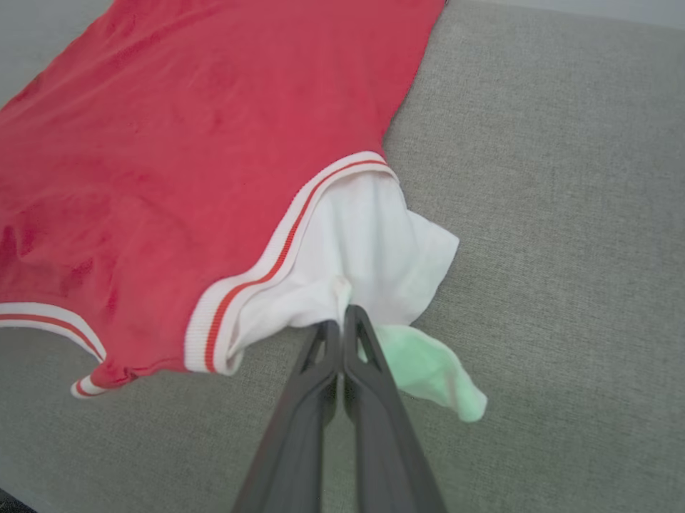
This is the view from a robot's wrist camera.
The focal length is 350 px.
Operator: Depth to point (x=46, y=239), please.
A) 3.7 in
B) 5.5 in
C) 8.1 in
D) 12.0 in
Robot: C
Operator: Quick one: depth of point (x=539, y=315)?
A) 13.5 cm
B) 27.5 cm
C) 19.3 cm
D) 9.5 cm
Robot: C
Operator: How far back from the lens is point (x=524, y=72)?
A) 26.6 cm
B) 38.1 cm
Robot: A
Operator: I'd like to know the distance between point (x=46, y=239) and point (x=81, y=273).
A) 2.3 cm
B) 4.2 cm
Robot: B
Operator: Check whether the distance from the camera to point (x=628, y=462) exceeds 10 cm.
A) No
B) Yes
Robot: B
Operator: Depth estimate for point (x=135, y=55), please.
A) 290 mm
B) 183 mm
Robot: A
